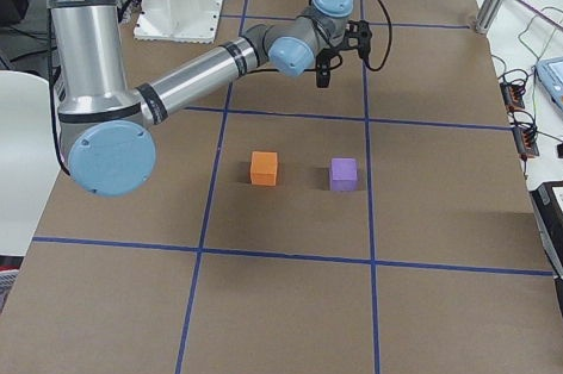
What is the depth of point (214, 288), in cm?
96.6
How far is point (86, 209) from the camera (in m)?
1.075
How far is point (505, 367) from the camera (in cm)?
88.2
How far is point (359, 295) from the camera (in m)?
0.959
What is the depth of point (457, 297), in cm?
96.0
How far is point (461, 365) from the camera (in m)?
0.883
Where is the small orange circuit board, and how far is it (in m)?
(513, 94), 1.377 m
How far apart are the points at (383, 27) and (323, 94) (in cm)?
35.6
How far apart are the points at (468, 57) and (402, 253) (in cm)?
68.6
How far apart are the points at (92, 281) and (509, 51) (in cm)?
146.2
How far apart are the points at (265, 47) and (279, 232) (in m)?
0.443
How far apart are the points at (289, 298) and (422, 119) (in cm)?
61.0
